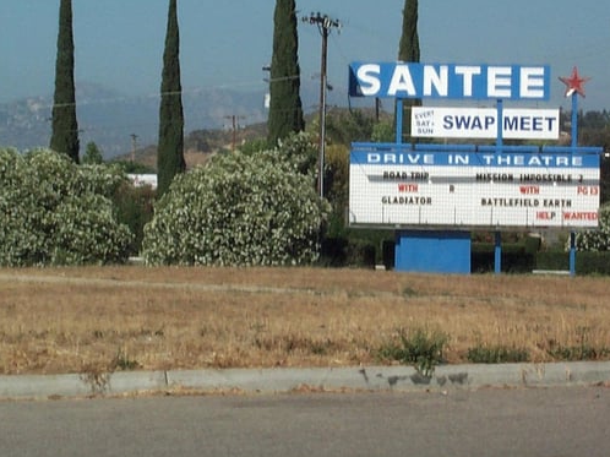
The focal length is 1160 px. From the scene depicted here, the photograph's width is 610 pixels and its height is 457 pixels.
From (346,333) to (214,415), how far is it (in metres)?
3.47

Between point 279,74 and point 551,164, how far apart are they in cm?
2049

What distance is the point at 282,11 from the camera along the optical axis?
52.2m

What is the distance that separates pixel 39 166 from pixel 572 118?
1681 centimetres

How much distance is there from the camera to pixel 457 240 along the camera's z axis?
35378 millimetres

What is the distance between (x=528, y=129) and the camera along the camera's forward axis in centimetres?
3468

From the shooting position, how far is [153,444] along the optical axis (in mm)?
8428

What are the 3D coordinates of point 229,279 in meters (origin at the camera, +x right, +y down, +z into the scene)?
(-1.67, 1.14, 25.86)

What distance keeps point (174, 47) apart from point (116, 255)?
2307cm

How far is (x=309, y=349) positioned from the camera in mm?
11728

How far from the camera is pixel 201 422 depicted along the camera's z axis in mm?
9143

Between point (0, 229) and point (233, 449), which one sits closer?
point (233, 449)

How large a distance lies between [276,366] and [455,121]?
2480 centimetres

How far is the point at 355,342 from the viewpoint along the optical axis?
475 inches

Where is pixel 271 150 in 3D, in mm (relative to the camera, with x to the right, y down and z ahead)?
(-1468, -3425, 50477)

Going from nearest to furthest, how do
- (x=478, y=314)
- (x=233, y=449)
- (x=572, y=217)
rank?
(x=233, y=449) < (x=478, y=314) < (x=572, y=217)

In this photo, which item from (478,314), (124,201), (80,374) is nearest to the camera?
(80,374)

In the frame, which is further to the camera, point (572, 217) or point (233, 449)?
point (572, 217)

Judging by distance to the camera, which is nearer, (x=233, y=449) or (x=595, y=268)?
(x=233, y=449)

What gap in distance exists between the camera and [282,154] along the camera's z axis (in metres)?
49.0

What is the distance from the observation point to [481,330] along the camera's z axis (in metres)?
13.1

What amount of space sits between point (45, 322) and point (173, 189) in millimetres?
25527

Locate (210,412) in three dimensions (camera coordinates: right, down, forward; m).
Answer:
(-0.77, 1.50, 9.52)
